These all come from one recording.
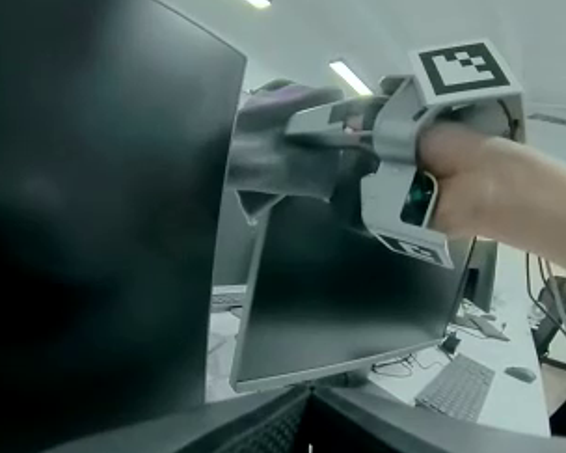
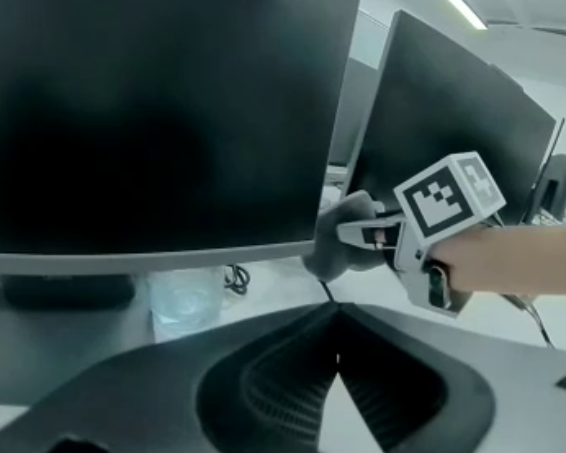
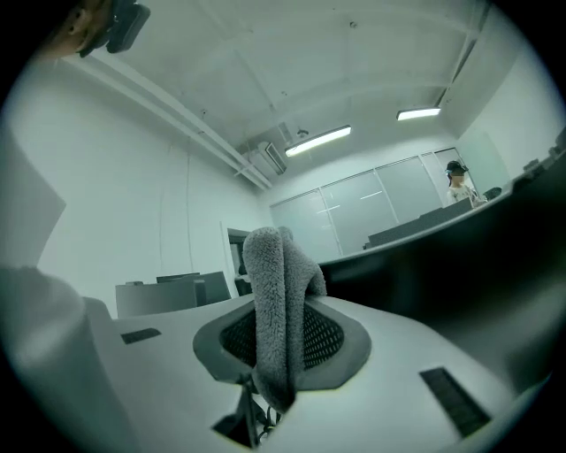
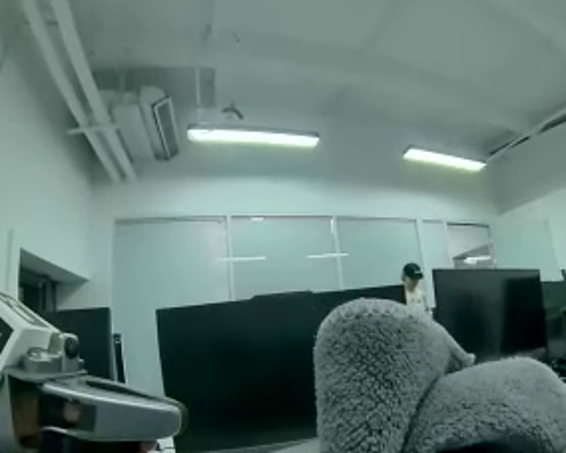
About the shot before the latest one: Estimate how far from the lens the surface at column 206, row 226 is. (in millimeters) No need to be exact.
I'd estimate 1557 mm.

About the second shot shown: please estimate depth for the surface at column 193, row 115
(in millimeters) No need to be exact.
The camera is 169 mm from the surface at column 193, row 115.

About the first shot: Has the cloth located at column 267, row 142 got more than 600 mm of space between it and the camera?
No

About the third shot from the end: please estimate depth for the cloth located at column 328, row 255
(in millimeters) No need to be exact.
That's 339 mm.

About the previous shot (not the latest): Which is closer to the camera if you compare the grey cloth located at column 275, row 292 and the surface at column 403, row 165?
The grey cloth located at column 275, row 292, it seems.

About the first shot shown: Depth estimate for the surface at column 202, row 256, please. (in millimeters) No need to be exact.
The surface at column 202, row 256 sits about 188 mm away.

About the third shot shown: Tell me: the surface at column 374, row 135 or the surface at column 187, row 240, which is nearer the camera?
That's the surface at column 187, row 240.

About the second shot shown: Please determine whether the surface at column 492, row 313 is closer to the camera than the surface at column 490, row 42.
Yes

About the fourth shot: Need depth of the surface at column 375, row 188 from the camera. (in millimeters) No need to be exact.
3812 mm.

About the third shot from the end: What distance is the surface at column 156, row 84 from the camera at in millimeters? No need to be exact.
Roughly 149 mm.

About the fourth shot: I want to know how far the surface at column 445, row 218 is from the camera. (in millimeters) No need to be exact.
The depth is 3869 mm.

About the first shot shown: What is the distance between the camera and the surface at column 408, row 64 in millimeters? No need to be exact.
It's about 3483 mm away.

